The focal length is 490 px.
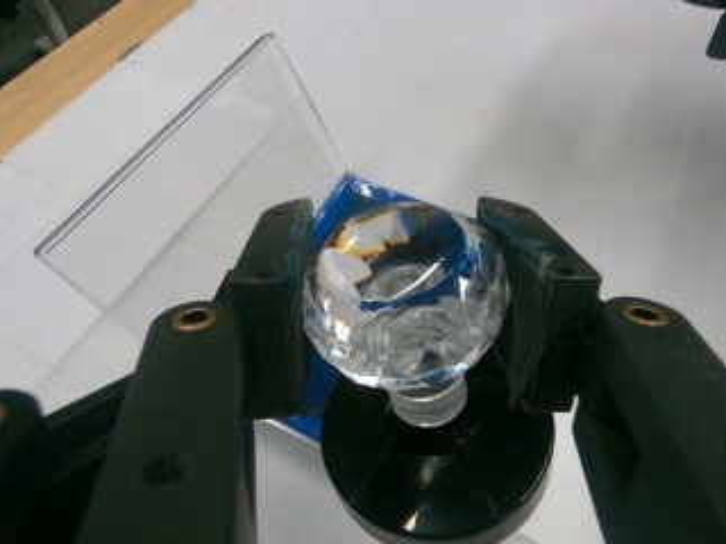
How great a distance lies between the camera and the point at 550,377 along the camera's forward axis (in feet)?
0.273

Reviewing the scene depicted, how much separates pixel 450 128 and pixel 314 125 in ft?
0.323

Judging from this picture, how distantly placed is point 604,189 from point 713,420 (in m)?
0.254

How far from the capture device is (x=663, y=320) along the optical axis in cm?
7.3

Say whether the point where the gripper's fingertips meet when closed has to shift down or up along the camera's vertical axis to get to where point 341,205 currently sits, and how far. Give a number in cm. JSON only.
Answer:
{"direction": "up", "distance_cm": 3.1}

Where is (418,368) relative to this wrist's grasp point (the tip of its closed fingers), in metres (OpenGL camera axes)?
(0.003, -0.020, 0.029)

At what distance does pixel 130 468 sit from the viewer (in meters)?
0.051

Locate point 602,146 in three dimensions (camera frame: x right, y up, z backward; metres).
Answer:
(0.147, 0.077, -0.299)

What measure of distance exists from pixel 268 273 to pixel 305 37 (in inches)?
13.89

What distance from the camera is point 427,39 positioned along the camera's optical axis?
370 millimetres

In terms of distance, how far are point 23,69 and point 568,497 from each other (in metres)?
1.912

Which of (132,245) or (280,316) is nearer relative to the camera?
(280,316)

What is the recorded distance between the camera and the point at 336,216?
0.853 ft

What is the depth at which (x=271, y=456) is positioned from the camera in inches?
8.27

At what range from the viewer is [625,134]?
0.303 m

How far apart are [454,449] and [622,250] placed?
20.4 cm

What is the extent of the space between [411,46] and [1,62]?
1.765 metres

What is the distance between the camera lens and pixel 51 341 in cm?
24.8

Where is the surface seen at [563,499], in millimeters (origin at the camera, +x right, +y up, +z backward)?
(80, -91, -194)

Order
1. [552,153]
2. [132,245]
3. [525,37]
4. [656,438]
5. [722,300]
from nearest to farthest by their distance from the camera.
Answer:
[656,438] < [132,245] < [722,300] < [552,153] < [525,37]

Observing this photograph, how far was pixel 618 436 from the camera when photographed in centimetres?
6.9

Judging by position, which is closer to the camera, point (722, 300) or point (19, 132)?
point (722, 300)

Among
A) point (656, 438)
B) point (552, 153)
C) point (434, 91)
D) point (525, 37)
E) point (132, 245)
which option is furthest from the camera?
point (525, 37)

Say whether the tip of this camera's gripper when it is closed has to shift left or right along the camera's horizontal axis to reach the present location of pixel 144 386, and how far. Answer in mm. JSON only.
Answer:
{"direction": "left", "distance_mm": 34}

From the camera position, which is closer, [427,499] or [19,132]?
[427,499]

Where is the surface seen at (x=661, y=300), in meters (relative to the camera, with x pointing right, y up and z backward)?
(0.147, -0.014, -0.239)

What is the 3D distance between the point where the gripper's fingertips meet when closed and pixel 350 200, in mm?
162
